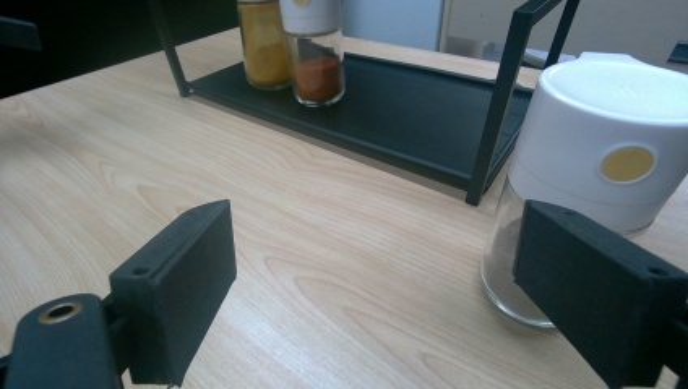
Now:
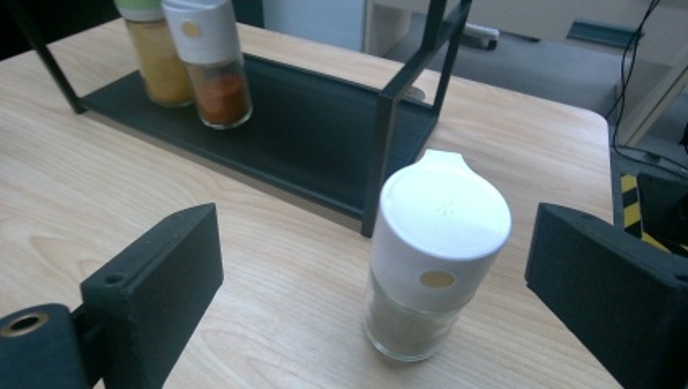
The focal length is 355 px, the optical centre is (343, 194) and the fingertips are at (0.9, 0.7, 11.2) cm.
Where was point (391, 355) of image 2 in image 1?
[519, 320]
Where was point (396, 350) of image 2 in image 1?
[526, 315]
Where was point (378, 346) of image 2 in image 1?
[502, 307]
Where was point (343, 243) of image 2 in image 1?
[446, 210]
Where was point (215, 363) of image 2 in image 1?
[309, 309]
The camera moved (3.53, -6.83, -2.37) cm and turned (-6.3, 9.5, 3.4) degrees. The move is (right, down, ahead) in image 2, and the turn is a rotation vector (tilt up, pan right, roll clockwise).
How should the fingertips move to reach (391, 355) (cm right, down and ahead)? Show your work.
Match in image 1: (519, 320)
Lens distortion: small
With the camera's turn undone = (519, 320) rotated by (6.3, -9.5, -3.4) degrees = (452, 263)
Parallax in y = 263 - 355 = -92 px
Pixels from centre = 263 - 194 = 69 px
Depth = (focal length · move down - pixels from centre · move ahead) / parallax = (355 · (-6.83) - 69 · (-2.37)) / (-92) = (-2424.65 - (-163.53)) / (-92) = -2261.12 / (-92) = 24.6 cm
Right of the camera ≈ 3.4 cm
Down from the camera ≈ 11.3 cm
From the fingertips = (right, down, depth) - fingertips = (3.4, 11.3, 24.6) - (0.9, 0.7, 11.2) = (2.5, 10.6, 13.4) cm
Would closing now pinch that exact spot? no
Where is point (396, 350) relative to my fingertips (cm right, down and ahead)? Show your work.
Match in image 1: (526, 315)
Lens distortion: small
With the camera's turn undone = (526, 315) rotated by (6.3, -9.5, -3.4) degrees = (458, 258)
Parallax in y = 258 - 350 = -92 px
Pixels from centre = 258 - 194 = 64 px
Depth = (focal length · move down - pixels from centre · move ahead) / parallax = (355 · (-6.83) - 64 · (-2.37)) / (-92) = (-2424.65 - (-151.68)) / (-92) = -2272.97 / (-92) = 24.7 cm
Right of the camera = (x - centre x) · depth / focal length = (396 - 343) · 24.7 / 355 = 3.7 cm
Down from the camera = (y - centre y) · depth / focal length = (350 - 194) · 24.7 / 355 = 10.9 cm
From the fingertips = (right, down, depth) - fingertips = (3.7, 10.9, 24.7) - (0.9, 0.7, 11.2) = (2.8, 10.2, 13.5) cm
Would closing now pinch that exact spot? no
